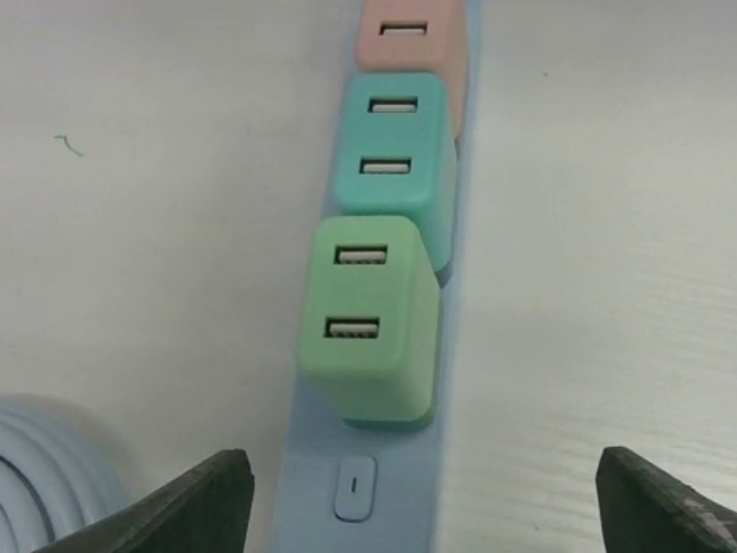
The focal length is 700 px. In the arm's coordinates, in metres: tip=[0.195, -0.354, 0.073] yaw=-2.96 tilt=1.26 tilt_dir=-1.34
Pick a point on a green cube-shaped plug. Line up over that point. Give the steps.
Green cube-shaped plug: pixel (373, 326)
Where the gripper would land: (445, 498)
Offset right in the picture ≈ -0.010 m
Offset up in the picture ≈ 0.028 m
Picture right, in the arm's axes = (cos(yaw), sin(yaw)) = (cos(-2.96), sin(-2.96)) = (-0.984, -0.181)
Picture up, in the arm's axes = (-sin(yaw), cos(yaw)) = (0.181, -0.984)
Move = offset right × picture right + offset up × picture up = -0.010 × (-0.984, -0.181) + 0.028 × (0.181, -0.984) = (0.015, -0.026) m
Target = tip + move = (0.195, -0.354) + (0.015, -0.026) = (0.210, -0.380) m
Length of the move = √(0.015² + (-0.026)²) = 0.030 m
Lined up already (within 0.02 m)? 0.030 ≥ 0.02, so no
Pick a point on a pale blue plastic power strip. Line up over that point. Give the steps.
Pale blue plastic power strip: pixel (360, 552)
Where the gripper would land: (445, 498)
Offset right in the picture ≈ -0.022 m
Offset up in the picture ≈ -0.014 m
Picture right, in the arm's axes = (cos(yaw), sin(yaw)) = (cos(-2.96), sin(-2.96)) = (-0.984, -0.181)
Picture up, in the arm's axes = (-sin(yaw), cos(yaw)) = (0.181, -0.984)
Move = offset right × picture right + offset up × picture up = -0.022 × (-0.984, -0.181) + (-0.014) × (0.181, -0.984) = (0.019, 0.018) m
Target = tip + move = (0.195, -0.354) + (0.019, 0.018) = (0.214, -0.336) m
Length of the move = √(0.019² + 0.018²) = 0.026 m
Lined up already (within 0.02 m)? 0.026 ≥ 0.02, so no
